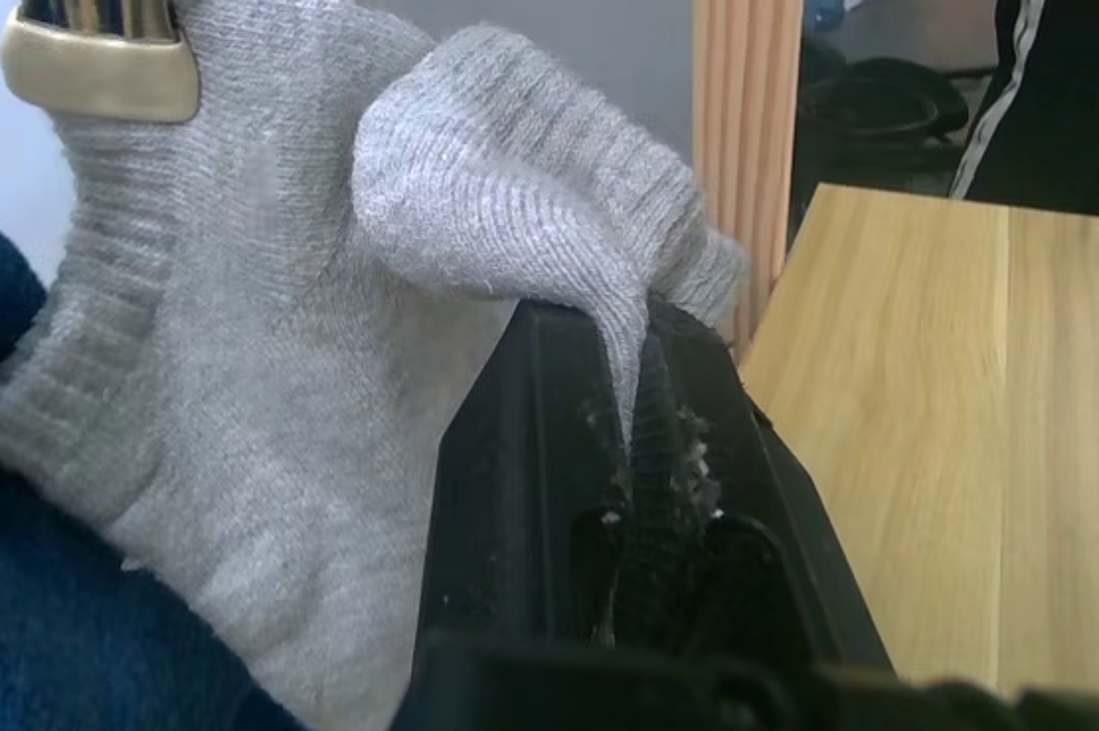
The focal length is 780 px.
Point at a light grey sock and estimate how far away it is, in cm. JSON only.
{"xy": [489, 172], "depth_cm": 8.9}
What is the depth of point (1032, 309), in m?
0.338
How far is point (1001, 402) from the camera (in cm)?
30.1
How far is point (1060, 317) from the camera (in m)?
0.329
